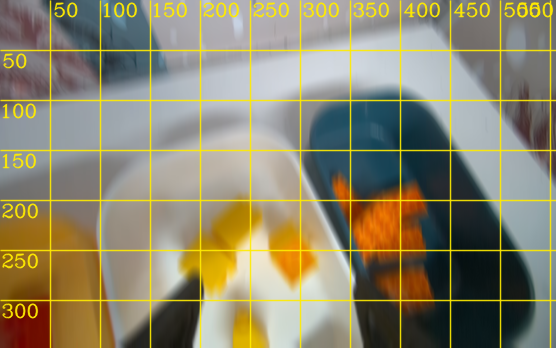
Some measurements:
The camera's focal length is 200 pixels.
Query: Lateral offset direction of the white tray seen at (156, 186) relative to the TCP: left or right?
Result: Left.
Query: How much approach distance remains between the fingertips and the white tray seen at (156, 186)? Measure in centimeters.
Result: 9.0 centimetres.
